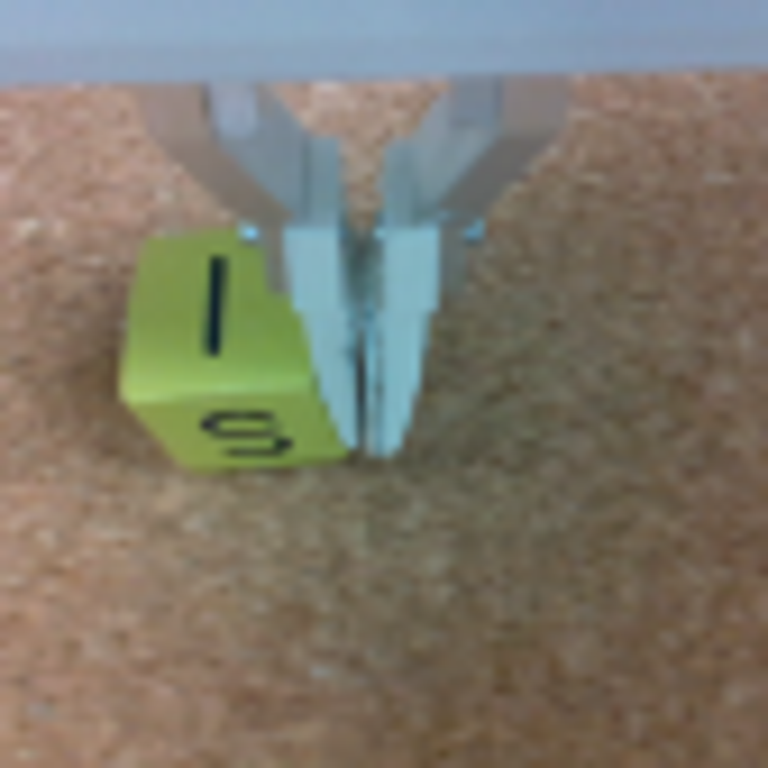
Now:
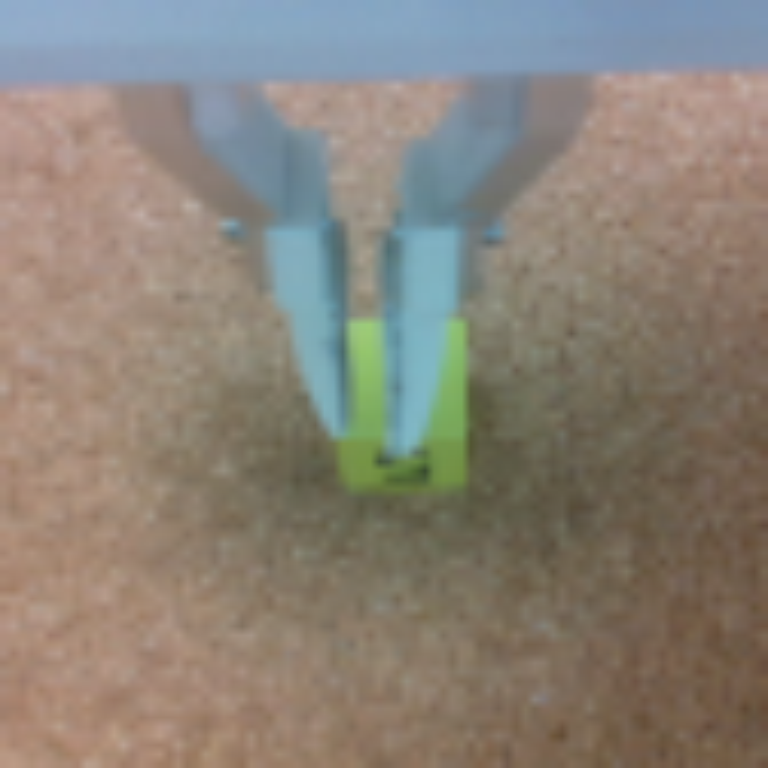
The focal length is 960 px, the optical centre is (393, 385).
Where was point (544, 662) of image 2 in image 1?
[316, 721]
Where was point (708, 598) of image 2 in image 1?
[544, 627]
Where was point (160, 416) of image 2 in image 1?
out of view
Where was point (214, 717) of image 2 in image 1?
out of view
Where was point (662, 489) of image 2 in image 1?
[492, 477]
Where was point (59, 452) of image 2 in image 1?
out of view
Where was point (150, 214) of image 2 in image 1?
out of view
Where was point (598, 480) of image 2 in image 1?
[409, 466]
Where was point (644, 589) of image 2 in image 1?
[459, 615]
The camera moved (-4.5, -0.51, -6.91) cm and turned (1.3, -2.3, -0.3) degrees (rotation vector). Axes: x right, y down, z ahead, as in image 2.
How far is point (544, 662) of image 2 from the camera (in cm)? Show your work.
Match in image 1: (316, 721)
Lens distortion: small
Without the rotation = (316, 721) rotated by (-1.3, 2.3, 0.3) degrees = (352, 744)
Shift in x = 352 - 544 = -192 px
Pixels from centre = 352 - 393 = -41 px
Depth = (focal length × move right - pixels from centre × move ahead) / shift = (960 × (-4.5) - (-41) × (-6.91)) / (-192) = (-4320 - 283.31) / (-192) = -4603.31 / (-192) = 24.0 cm
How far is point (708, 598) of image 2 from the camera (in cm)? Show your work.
Match in image 1: (544, 627)
Lens distortion: small
Without the rotation = (544, 627) rotated by (-1.3, 2.3, 0.3) degrees = (583, 653)
Shift in x = 583 - 708 = -125 px
Pixels from centre = 583 - 393 = 190 px
Depth = (focal length × move right - pixels from centre × move ahead) / shift = (960 × (-4.5) - 190 × (-6.91)) / (-125) = (-4320 - (-1312.9)) / (-125) = -3007.1 / (-125) = 24.1 cm
